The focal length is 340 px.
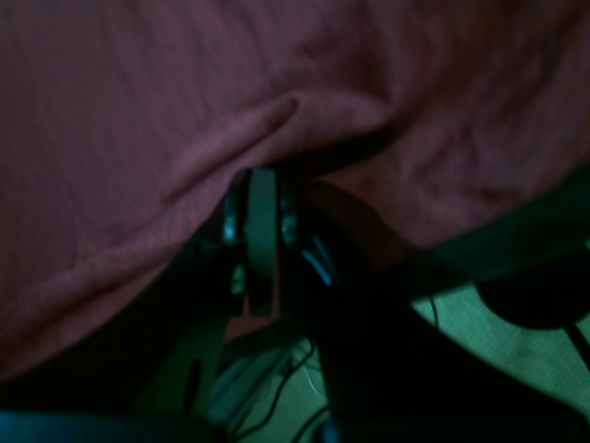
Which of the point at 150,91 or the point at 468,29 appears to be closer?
the point at 468,29

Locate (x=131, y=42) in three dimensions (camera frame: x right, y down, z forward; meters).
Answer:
(-0.076, -0.083, 0.151)

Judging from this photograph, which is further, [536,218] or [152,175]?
[152,175]

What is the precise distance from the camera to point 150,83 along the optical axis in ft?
0.495

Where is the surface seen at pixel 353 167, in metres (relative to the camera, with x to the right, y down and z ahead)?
(0.021, -0.020, 0.125)

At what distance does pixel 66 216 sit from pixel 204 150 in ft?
0.354

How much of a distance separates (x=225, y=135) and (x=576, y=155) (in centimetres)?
11.7

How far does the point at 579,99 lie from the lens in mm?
99

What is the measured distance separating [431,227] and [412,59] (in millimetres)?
55

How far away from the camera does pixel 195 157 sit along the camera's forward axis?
0.148 m

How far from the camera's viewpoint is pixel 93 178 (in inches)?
6.88

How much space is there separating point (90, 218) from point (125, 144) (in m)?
0.052

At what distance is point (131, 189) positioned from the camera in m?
0.166

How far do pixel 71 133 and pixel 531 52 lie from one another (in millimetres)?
204

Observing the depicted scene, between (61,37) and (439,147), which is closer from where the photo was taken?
(439,147)

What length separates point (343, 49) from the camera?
118mm

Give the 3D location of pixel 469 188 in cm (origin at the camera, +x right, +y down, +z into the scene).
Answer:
(5.6, -1.1, 11.2)

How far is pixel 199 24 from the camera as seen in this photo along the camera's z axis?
0.136 meters

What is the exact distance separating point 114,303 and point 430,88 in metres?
0.185

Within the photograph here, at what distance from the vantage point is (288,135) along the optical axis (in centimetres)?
12.9

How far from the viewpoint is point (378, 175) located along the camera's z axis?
0.403ft
